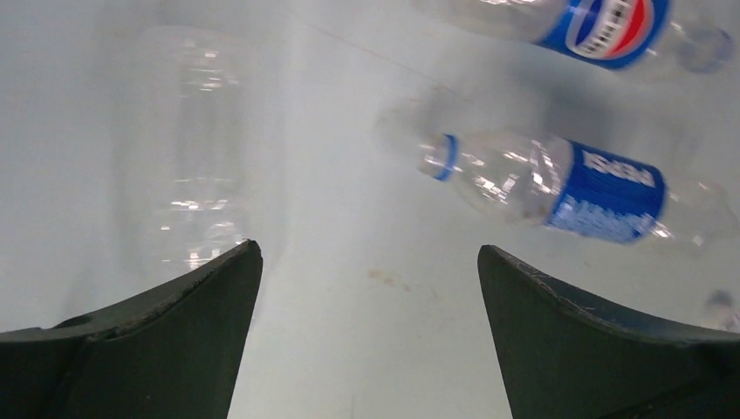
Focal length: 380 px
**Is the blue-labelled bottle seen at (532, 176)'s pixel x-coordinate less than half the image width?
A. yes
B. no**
B

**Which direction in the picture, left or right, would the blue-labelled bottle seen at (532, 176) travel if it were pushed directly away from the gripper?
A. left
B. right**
B

